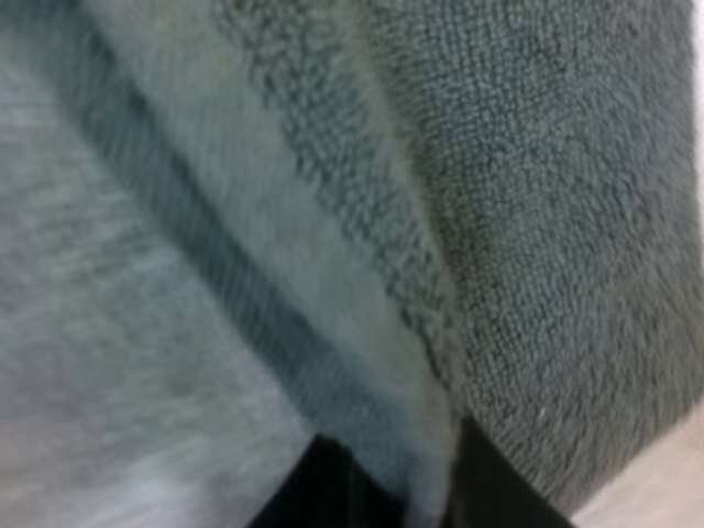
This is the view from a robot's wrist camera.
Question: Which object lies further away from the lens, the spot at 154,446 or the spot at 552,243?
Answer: the spot at 552,243

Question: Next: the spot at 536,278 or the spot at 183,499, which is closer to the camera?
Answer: the spot at 183,499

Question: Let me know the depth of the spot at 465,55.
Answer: about 11.0 centimeters

